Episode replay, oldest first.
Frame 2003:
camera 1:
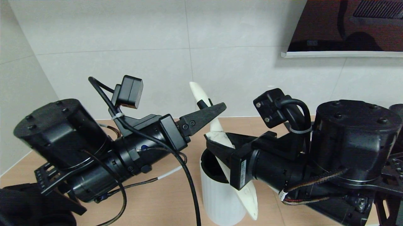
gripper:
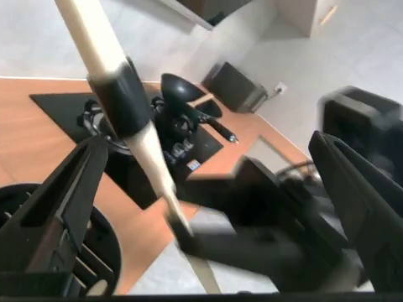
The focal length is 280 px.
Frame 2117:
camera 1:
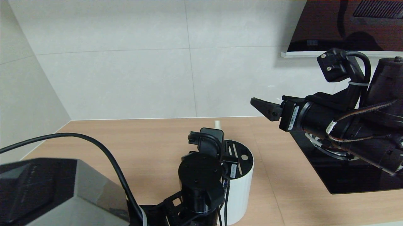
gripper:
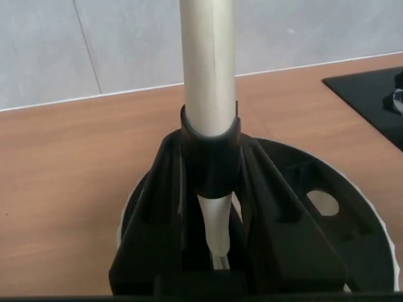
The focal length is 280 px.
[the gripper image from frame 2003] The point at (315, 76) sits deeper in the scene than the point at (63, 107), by 97 cm.
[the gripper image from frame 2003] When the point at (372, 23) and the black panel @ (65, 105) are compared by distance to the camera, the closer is the black panel @ (65, 105).
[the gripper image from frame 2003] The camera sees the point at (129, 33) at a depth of 75 cm.
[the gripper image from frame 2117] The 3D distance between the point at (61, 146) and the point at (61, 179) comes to 8 cm.
